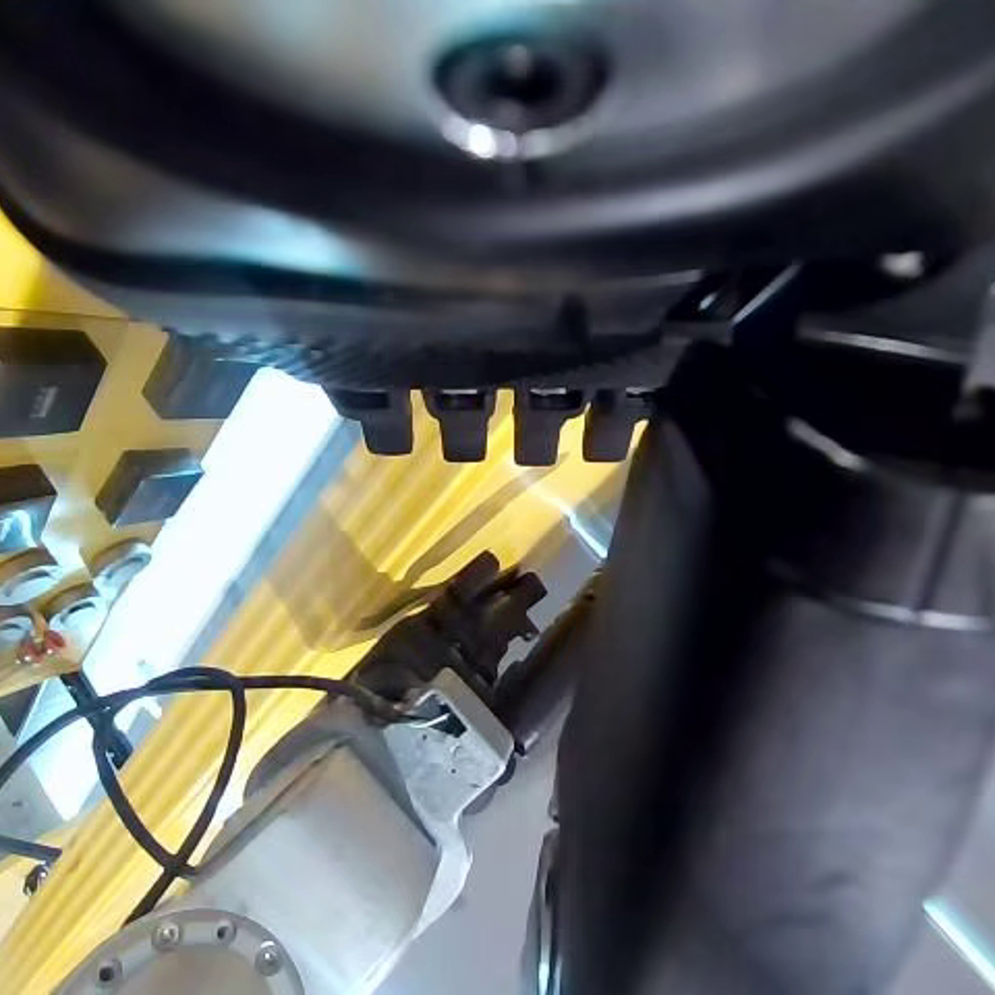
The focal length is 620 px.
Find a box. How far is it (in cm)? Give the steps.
Position in the image: (30, 382)
Opposite edges: (27, 436), (32, 331)
Span in the image = sqrt((32 - 27)**2 + (436 - 331)**2) = 105 px
True span ~ 11.7 cm
Distance = focal length * true span / span in the image = 620 * 11.7 / 105 = 69.1 cm
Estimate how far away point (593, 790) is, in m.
0.07
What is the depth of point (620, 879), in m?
0.07
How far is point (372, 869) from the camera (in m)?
0.22
